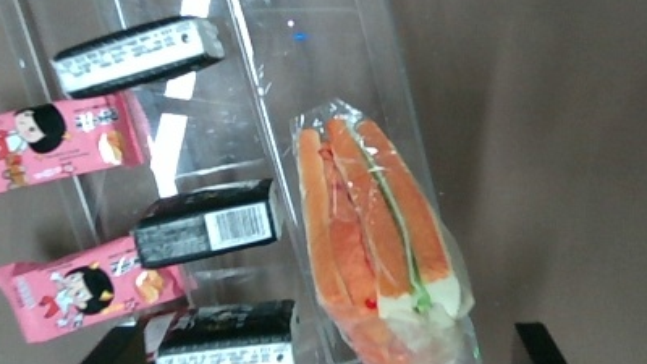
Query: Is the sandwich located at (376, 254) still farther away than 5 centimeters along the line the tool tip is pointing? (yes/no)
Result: yes
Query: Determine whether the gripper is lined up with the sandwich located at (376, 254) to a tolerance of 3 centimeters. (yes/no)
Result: yes
